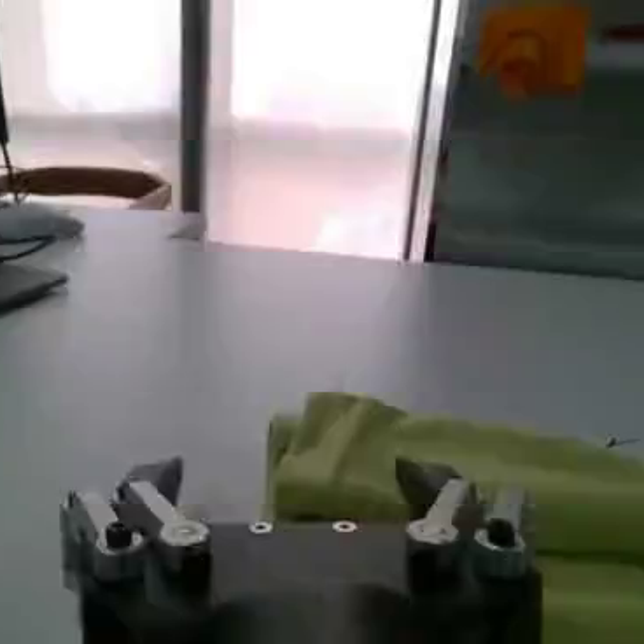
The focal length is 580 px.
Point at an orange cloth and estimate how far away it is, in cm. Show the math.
Position in the image: (532, 37)
Edge pixels: (480, 51), (585, 51)
Span in pixels = 585 - 480 = 105 px
Physical span ≈ 17.9 cm
Depth = focal length * physical span / span in pixels = 580 * 17.9 / 105 = 98.9 cm
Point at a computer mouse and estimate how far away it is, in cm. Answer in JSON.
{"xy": [23, 219], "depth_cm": 68.0}
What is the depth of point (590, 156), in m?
1.406
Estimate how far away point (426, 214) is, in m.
1.104
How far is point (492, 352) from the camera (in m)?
0.401
